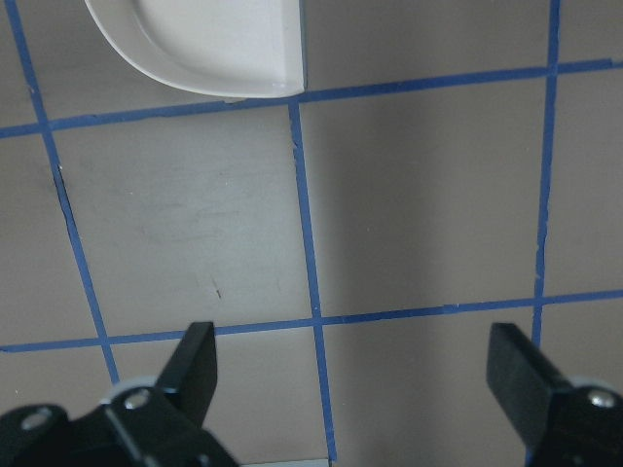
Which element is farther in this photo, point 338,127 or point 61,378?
point 61,378

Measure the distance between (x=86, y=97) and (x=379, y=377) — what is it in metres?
0.407

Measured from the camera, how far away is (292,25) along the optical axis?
0.408 metres

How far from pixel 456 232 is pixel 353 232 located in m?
0.103

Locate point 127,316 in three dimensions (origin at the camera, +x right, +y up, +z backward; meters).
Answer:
(-0.197, -0.089, -0.471)

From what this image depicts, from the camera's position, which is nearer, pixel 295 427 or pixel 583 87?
pixel 583 87

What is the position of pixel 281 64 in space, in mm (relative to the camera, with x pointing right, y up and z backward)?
(-31, 155, -415)

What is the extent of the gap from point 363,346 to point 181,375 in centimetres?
38.9

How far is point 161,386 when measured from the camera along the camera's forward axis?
0.106m

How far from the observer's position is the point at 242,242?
1.488ft

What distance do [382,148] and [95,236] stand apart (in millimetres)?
297

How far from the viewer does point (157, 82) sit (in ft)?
1.368

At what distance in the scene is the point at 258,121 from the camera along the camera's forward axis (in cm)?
42.7

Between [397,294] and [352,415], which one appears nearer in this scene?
[397,294]

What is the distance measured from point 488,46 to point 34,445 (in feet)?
1.460

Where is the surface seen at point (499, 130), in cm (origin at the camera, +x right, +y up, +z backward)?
(17.7, 9.7, -43.2)

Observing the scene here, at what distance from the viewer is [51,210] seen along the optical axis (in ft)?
1.454

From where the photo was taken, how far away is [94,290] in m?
0.464

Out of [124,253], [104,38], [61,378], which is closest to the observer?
[104,38]

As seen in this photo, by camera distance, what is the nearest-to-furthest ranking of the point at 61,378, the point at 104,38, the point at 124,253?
the point at 104,38
the point at 124,253
the point at 61,378

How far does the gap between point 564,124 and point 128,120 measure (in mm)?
416

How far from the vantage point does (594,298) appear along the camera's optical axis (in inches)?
18.60

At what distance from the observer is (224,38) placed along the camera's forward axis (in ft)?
1.344
